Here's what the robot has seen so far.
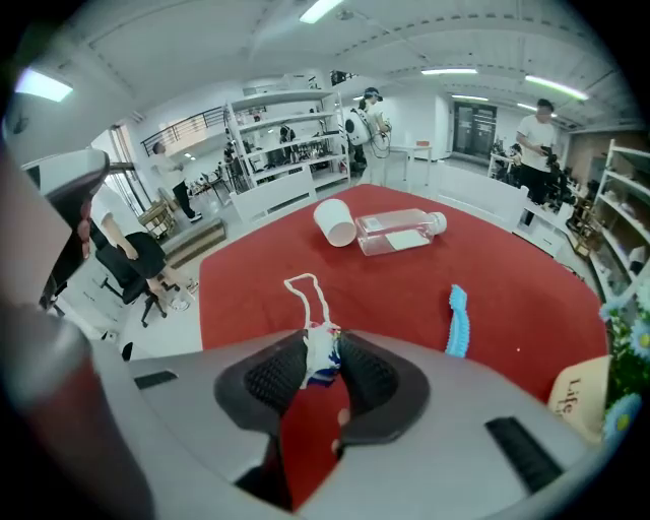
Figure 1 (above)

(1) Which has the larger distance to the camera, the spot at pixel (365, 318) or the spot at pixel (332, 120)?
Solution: That would be the spot at pixel (332, 120).
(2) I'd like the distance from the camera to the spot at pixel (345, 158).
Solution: Around 2.84 m.
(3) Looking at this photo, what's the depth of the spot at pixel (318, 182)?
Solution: It's 2.85 m away.
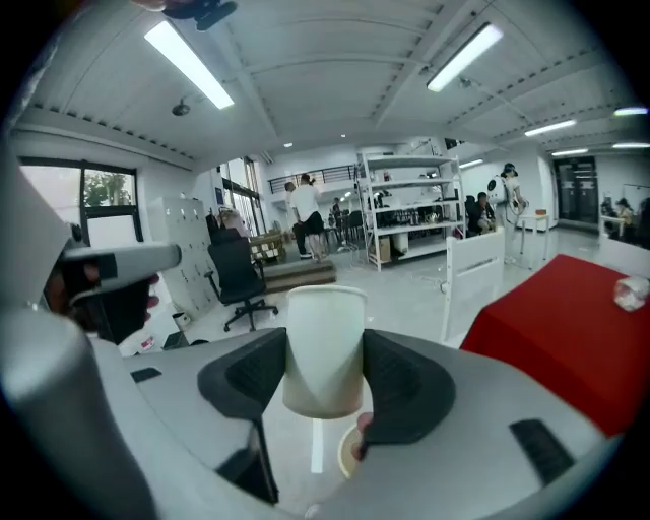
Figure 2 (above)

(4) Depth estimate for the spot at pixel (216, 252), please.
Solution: Its depth is about 1.63 m.
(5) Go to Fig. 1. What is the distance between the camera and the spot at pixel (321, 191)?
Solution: Somewhere near 2.91 m.
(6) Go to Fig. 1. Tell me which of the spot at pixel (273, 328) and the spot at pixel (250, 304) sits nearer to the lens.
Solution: Pretty sure it's the spot at pixel (273, 328).
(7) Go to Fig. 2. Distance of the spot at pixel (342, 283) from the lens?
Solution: It's about 2.27 m away.
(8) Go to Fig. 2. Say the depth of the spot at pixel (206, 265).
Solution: Approximately 2.15 m.
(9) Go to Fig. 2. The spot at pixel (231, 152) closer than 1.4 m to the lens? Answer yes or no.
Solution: no
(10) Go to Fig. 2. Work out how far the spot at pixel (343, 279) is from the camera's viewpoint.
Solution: I'd estimate 2.40 m.
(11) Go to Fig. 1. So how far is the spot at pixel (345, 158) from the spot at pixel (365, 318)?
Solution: 3.41 m
